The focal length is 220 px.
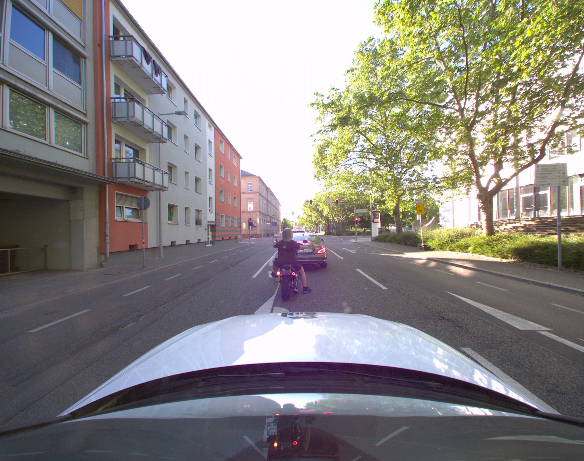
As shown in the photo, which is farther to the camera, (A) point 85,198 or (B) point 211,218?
(B) point 211,218

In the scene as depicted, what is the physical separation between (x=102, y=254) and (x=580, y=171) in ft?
104

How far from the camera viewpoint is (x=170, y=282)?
22.8 feet

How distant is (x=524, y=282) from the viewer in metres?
6.34

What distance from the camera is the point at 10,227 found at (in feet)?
29.8

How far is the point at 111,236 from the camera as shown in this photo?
9.94 meters

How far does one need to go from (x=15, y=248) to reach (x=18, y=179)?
137 inches

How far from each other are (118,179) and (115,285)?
5.60m

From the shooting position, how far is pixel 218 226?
23028mm

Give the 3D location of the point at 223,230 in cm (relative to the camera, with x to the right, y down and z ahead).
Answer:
(-811, 15, 2451)

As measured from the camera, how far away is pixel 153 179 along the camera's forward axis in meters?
11.2

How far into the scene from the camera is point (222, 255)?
1517cm

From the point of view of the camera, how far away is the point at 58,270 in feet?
28.9

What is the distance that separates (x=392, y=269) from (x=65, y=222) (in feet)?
44.2

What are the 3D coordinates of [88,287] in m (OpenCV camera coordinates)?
(-6.38, 1.76, 6.71)

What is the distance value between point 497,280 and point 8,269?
57.5ft

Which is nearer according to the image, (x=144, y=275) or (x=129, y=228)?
(x=144, y=275)

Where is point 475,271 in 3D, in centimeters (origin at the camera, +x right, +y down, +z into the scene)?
(657, 154, 802)

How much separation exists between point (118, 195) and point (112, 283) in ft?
18.3

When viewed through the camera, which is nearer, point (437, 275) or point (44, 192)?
point (437, 275)

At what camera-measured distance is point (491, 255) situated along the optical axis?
1000cm

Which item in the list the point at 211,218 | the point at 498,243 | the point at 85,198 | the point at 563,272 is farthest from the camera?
the point at 211,218

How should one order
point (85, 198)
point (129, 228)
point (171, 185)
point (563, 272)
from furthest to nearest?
point (171, 185), point (129, 228), point (85, 198), point (563, 272)
